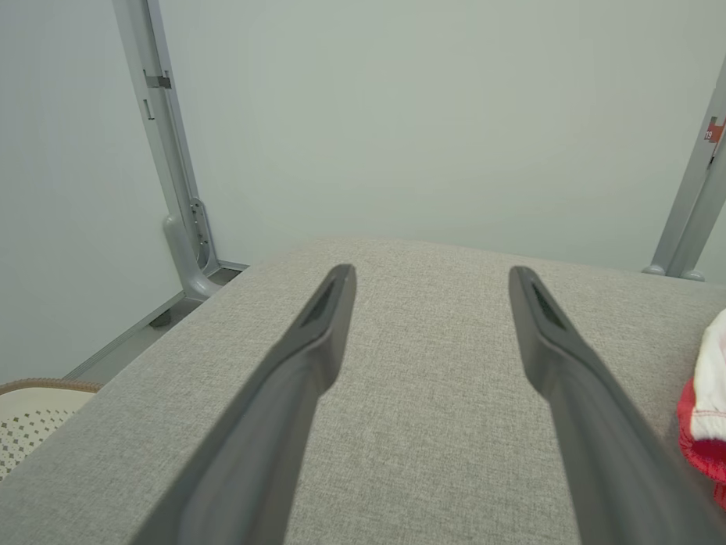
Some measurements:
- What is the distance between the spot at pixel (355,21) and the spot at pixel (136,55), measured point to point? (Unit: m) Answer in JSON.
- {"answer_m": 0.373}
- For this image, determine the depth of the spot at pixel (159,137). (Unit: m) Answer in JSON.
- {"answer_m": 0.741}
- Checking: how far is the spot at pixel (609,122) from my camera right now? (Unit: m) Answer in JSON.
- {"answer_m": 0.540}
